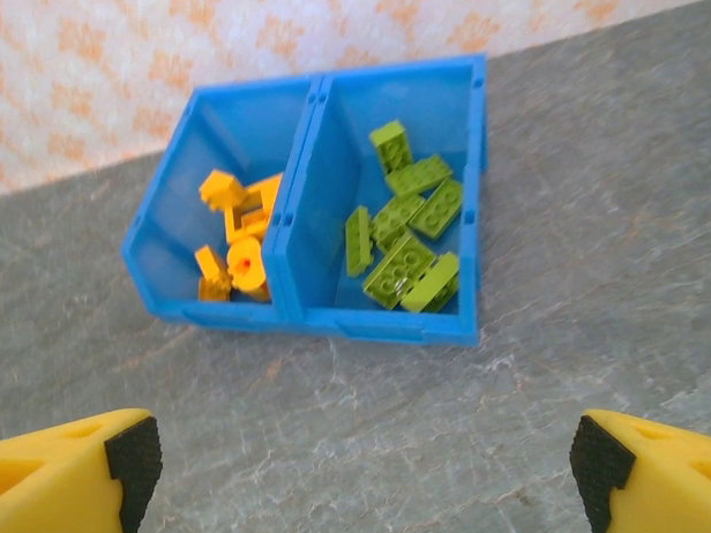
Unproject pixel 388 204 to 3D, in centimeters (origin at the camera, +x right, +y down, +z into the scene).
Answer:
(3.4, -6.3, 46.0)

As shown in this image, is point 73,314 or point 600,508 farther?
point 73,314

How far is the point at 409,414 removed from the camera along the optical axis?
0.38 metres

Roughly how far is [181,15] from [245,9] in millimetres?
70

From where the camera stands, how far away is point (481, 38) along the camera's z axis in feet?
1.71

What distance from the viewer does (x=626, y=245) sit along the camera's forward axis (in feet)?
1.28

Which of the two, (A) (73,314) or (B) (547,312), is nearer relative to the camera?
(B) (547,312)

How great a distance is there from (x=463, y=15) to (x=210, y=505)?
1.821 ft

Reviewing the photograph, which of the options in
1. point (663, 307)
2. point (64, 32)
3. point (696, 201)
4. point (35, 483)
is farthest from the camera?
point (64, 32)

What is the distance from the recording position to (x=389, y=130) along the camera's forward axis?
436 millimetres

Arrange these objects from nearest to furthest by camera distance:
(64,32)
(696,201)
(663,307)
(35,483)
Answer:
(35,483)
(663,307)
(696,201)
(64,32)

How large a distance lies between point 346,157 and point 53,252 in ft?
1.38

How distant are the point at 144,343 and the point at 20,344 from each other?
0.18 metres

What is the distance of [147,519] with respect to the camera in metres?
0.40

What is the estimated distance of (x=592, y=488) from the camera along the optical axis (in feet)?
0.28

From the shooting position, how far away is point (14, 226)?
25.46 inches

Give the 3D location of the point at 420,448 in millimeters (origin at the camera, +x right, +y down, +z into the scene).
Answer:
(52, 145, 361)

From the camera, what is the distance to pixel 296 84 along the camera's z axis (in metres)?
0.44

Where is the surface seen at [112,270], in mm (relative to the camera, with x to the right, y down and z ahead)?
(-295, 5, 550)

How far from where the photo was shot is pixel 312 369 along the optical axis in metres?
0.42

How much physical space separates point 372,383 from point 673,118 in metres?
0.39

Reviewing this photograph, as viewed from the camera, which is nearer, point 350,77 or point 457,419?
point 457,419

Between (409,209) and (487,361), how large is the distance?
165mm
